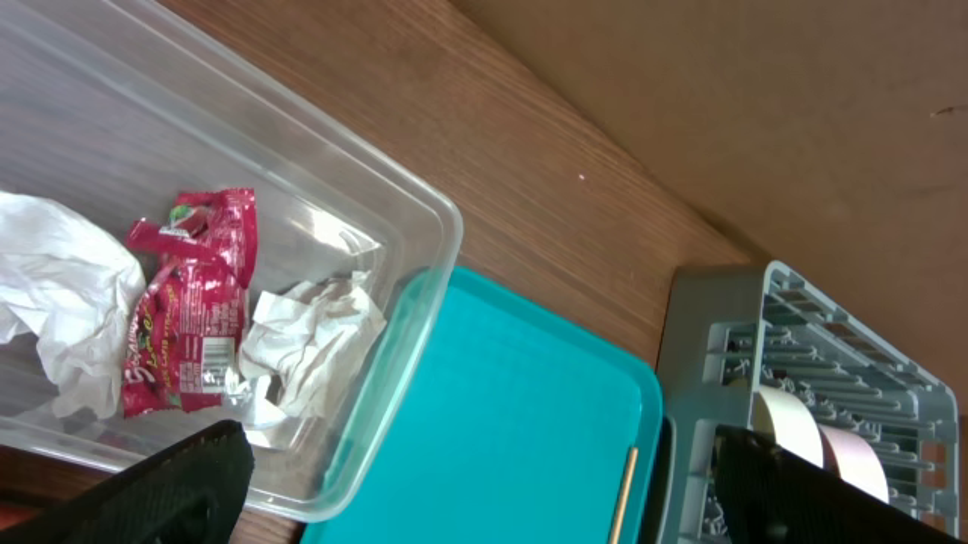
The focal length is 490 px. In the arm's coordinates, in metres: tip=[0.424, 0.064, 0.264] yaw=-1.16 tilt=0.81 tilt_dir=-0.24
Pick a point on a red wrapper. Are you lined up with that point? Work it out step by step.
Red wrapper: at (189, 322)
Spot straight below the gripper: (269, 378)
Error right in the image: about -0.045 m
Error up in the image: about 0.034 m
Image right, in the arm's axes = (cos(yaw), sin(yaw)) = (cos(-1.16), sin(-1.16)) = (0.399, -0.917)
Image up, in the arm's axes = (-sin(yaw), cos(yaw)) = (0.917, 0.399)
Move = error right * image right + error up * image up = -0.045 * (0.399, -0.917) + 0.034 * (0.917, 0.399) = (0.013, 0.055) m
Goal = tip + move = (0.424, 0.064) + (0.013, 0.055) = (0.437, 0.119) m
Length of the move = sqrt(0.013^2 + 0.055^2) = 0.057 m
Lined up (within 0.02 m)? 0.057 >= 0.02, so no
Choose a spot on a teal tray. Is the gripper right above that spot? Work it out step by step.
Teal tray: at (533, 402)
Spot straight below the gripper: (269, 378)
Error right in the image: about 0.220 m
Error up in the image: about -0.026 m
Image right, in the arm's axes = (cos(yaw), sin(yaw)) = (cos(-1.16), sin(-1.16)) = (0.399, -0.917)
Image up, in the arm's axes = (-sin(yaw), cos(yaw)) = (0.917, 0.399)
Move = error right * image right + error up * image up = 0.220 * (0.399, -0.917) + (-0.026) * (0.917, 0.399) = (0.064, -0.212) m
Goal = tip + move = (0.424, 0.064) + (0.064, -0.212) = (0.488, -0.148) m
Length of the move = sqrt(0.064^2 + (-0.212)^2) = 0.221 m
Lined up (within 0.02 m)? 0.221 >= 0.02, so no
